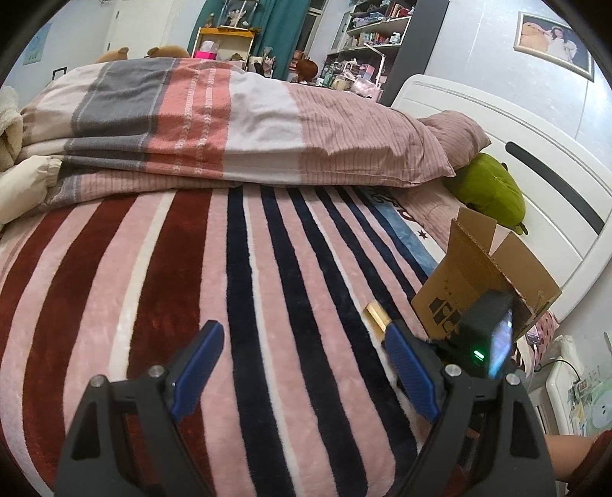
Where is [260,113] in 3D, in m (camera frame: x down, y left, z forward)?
(-0.303, 0.094, 0.418)

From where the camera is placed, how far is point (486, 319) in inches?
5.51

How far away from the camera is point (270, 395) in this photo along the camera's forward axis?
192 mm

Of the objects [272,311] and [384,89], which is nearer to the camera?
[272,311]

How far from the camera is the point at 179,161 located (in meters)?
0.366

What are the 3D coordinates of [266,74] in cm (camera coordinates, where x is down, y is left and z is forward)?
(-195.0, 40.8, 189.3)

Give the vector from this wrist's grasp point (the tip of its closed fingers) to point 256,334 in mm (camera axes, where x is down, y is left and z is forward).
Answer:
(47, 51, 108)

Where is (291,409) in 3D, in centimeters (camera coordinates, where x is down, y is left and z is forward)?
(14.1, 1.2, 18.7)

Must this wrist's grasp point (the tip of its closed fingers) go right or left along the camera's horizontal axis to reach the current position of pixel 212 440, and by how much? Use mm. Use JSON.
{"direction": "left", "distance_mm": 77}

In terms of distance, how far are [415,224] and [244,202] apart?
443mm

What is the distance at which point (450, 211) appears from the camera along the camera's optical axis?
55.2 cm

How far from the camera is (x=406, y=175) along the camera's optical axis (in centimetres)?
56.0

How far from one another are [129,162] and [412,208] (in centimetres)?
69.5

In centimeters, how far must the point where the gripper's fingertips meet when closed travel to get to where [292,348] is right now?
12.5

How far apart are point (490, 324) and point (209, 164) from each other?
480 mm

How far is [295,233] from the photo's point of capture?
0.404m

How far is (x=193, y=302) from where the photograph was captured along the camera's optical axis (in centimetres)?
24.0

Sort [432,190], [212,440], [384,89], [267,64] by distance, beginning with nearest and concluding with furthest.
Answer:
[212,440] < [432,190] < [384,89] < [267,64]

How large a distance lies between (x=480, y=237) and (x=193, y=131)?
0.545 metres

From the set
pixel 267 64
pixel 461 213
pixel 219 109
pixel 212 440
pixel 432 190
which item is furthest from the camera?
pixel 267 64

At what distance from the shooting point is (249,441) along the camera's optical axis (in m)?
0.151

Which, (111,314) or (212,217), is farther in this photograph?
(212,217)

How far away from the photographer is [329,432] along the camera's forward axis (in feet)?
0.578

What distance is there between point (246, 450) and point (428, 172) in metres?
0.664

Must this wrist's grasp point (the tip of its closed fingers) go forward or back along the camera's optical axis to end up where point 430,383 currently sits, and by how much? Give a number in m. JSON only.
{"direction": "back", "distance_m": 0.061}

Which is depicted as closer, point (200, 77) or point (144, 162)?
point (144, 162)

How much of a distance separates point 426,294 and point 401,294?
0.046m
